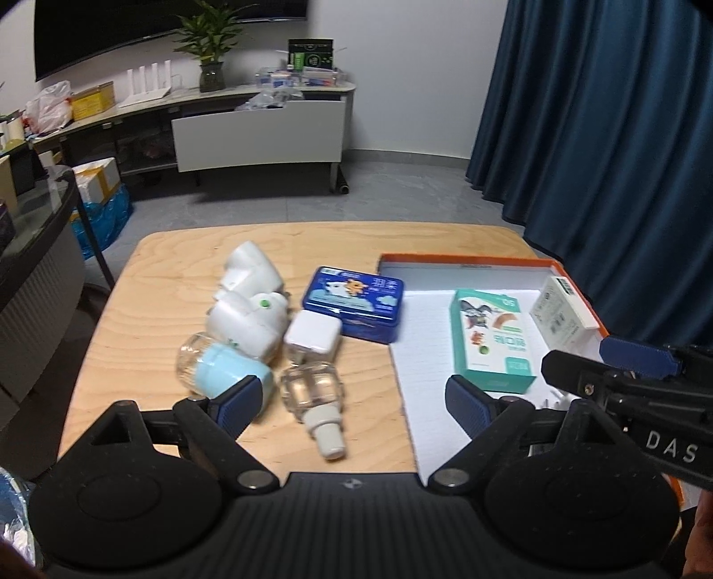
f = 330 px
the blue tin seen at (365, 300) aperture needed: 85 millimeters.
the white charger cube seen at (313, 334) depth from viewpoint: 271 millimeters.
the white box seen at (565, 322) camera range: 289 millimeters.
